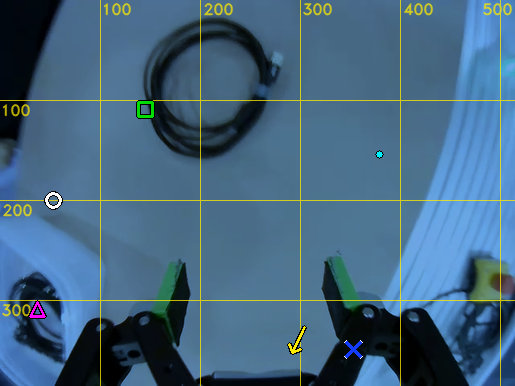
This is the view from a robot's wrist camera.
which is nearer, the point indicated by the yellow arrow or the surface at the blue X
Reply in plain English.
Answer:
The surface at the blue X is closer to the camera.
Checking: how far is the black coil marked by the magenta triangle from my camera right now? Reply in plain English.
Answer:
Close to 40.0 centimetres.
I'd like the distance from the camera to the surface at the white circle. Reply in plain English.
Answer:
Its depth is about 37.1 centimetres.
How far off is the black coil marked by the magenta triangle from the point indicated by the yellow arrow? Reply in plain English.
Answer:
That's roughly 45.5 centimetres.
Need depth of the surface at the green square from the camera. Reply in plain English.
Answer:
Roughly 33.6 centimetres.
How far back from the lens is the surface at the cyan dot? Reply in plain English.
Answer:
It's roughly 31.7 centimetres from the lens.
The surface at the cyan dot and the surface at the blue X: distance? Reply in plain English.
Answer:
~28.0 centimetres
